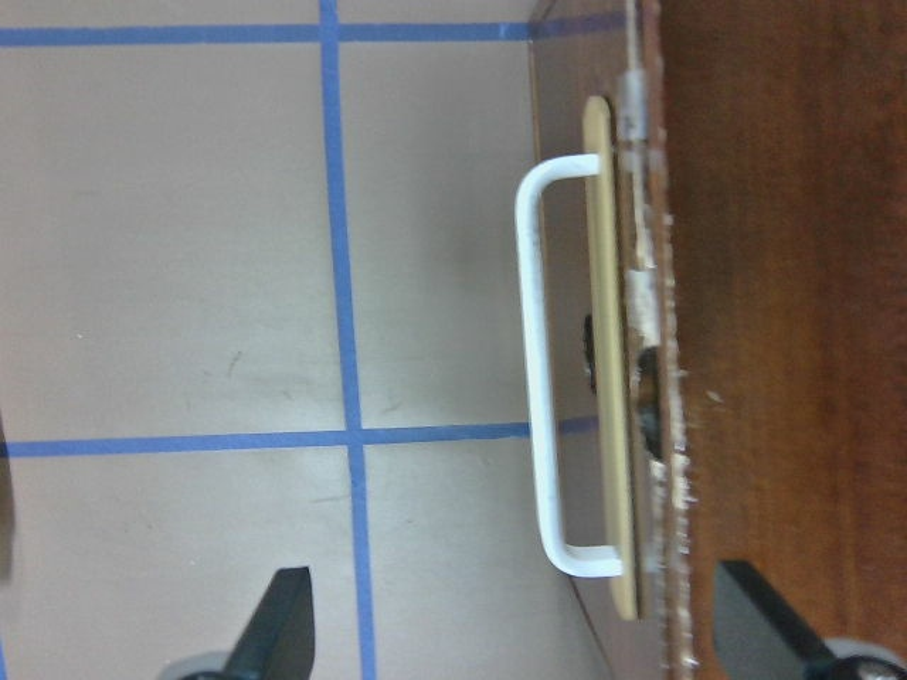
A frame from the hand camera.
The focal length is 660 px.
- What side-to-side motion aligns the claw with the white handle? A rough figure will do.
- 4 centimetres to the right
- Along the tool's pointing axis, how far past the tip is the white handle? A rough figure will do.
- about 10 centimetres
